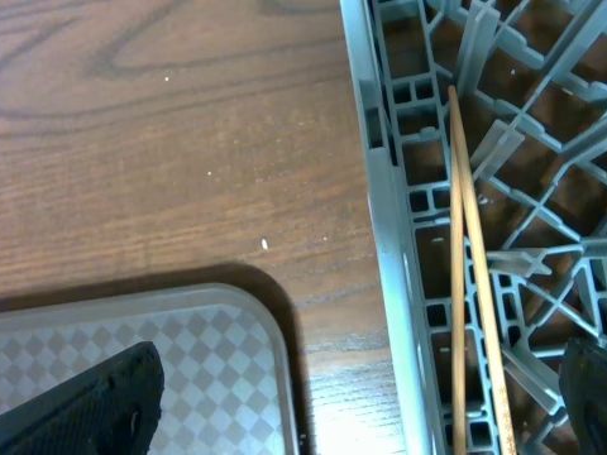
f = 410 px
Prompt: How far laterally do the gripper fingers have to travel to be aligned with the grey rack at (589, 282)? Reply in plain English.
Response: For the fingers to line up with the grey rack at (589, 282), the hand should shift 13 cm right.

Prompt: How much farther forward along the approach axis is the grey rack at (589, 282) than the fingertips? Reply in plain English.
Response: The approach depth from the fingertips to the grey rack at (589, 282) is about 12 cm.

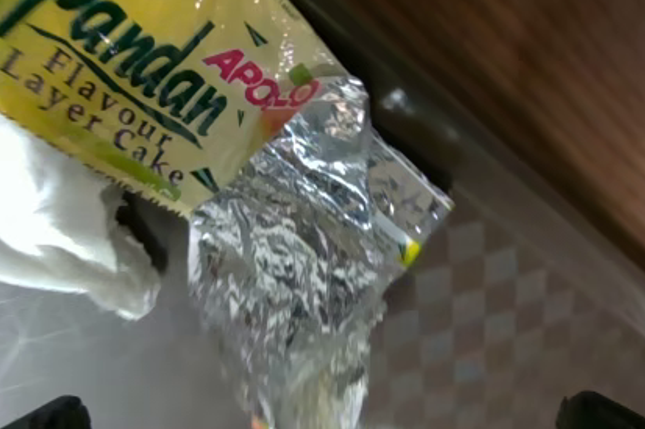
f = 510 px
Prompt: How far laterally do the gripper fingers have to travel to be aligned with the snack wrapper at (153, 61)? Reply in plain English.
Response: For the fingers to line up with the snack wrapper at (153, 61), the hand should shift 3 cm left.

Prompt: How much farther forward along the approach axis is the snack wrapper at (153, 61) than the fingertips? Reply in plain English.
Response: The approach depth from the fingertips to the snack wrapper at (153, 61) is about 3 cm.

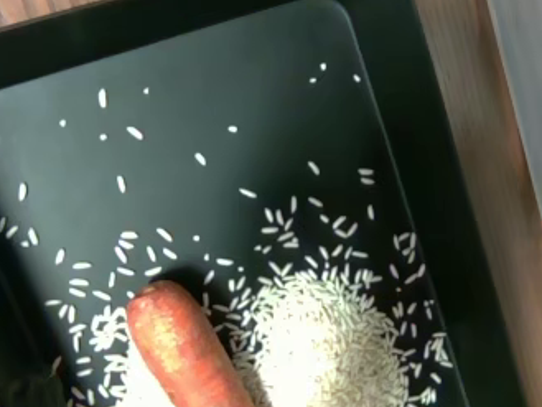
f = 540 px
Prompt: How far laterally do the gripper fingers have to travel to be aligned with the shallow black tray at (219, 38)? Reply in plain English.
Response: For the fingers to line up with the shallow black tray, the hand should shift 4 cm left.

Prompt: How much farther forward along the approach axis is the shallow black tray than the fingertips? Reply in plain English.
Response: The approach depth from the fingertips to the shallow black tray is about 15 cm.

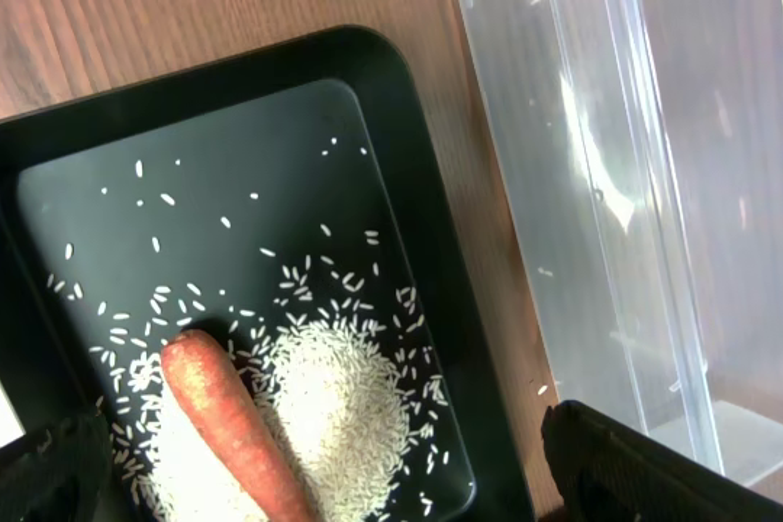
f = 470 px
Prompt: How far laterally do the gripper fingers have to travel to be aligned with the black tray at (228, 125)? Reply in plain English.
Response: For the fingers to line up with the black tray, the hand should shift 4 cm left.

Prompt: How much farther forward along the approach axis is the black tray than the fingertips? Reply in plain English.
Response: The approach depth from the fingertips to the black tray is about 15 cm.

